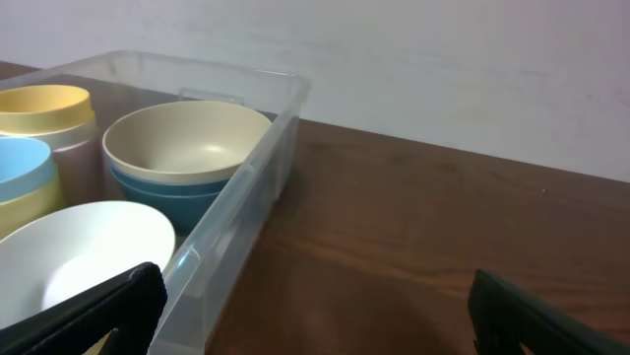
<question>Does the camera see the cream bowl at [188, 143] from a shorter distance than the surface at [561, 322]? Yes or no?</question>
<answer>no</answer>
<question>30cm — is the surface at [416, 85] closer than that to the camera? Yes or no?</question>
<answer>no</answer>
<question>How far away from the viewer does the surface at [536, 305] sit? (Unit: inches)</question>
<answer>The surface at [536, 305] sits about 2.8in away.</answer>
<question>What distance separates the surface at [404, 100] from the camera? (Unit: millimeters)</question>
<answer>569mm, roughly.</answer>
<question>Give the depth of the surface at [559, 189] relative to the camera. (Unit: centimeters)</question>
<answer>Maybe 49.6cm.</answer>
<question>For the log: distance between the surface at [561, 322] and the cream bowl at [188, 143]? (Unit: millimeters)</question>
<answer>Around 405mm.</answer>
